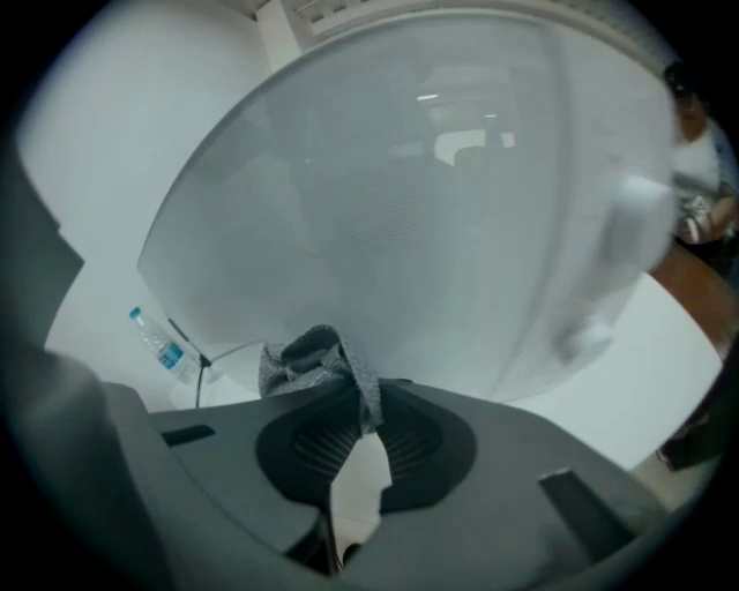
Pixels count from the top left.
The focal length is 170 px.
Tell me the distance from the camera to the spot at pixel x=281, y=298. Reply in plain English. I'd say 11.8 cm.
If I'm looking through this camera, how far away is the spot at pixel x=412, y=406? Reply in plain English. Its depth is about 7.0 cm.
What's the distance from my viewpoint to the spot at pixel x=255, y=218? Reply in plain English. It's 9.0 cm away.
